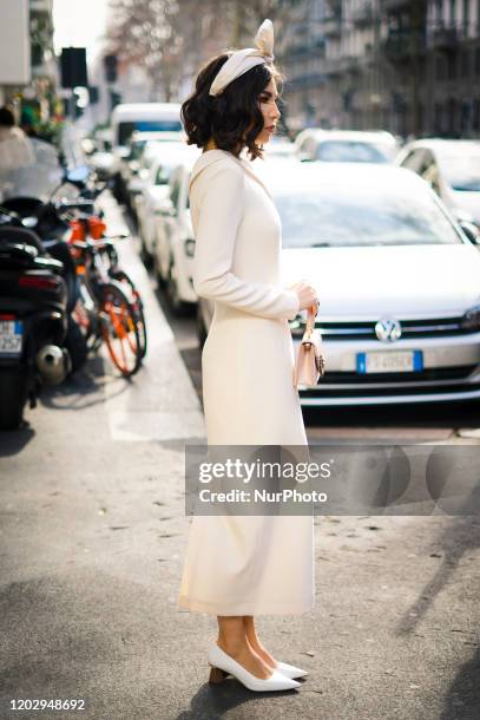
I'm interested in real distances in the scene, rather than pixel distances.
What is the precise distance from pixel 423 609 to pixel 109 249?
20.7ft

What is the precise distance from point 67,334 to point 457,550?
14.1 ft

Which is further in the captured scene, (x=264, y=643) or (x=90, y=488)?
(x=90, y=488)

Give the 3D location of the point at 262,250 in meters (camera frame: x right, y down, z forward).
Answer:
(0.06, -0.32, 4.11)

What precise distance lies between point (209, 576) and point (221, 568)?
5 cm

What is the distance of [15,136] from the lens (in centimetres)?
1249

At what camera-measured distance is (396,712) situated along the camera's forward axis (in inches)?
160

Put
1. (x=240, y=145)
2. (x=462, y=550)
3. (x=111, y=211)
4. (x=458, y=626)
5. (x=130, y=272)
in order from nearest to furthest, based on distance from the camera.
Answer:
1. (x=240, y=145)
2. (x=458, y=626)
3. (x=462, y=550)
4. (x=130, y=272)
5. (x=111, y=211)

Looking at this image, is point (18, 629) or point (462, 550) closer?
point (18, 629)

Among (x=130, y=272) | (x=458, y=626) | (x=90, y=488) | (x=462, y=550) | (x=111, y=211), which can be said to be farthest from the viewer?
(x=111, y=211)

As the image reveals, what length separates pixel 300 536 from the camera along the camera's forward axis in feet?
13.8

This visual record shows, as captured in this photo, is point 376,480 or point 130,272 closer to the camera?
point 376,480

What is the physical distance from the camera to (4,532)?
6.12 metres

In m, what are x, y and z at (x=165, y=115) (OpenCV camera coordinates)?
(-1.88, -6.18, 35.81)

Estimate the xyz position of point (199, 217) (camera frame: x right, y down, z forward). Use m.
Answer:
(-0.12, -0.41, 4.08)

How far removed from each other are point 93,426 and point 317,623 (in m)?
3.79

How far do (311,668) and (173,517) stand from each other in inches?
78.6

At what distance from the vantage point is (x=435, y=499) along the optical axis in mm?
6531

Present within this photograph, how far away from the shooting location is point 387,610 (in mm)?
5000

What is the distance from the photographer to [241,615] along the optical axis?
420 centimetres

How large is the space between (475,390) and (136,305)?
291 cm

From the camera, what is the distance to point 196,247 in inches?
162

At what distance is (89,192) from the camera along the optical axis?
11188 millimetres
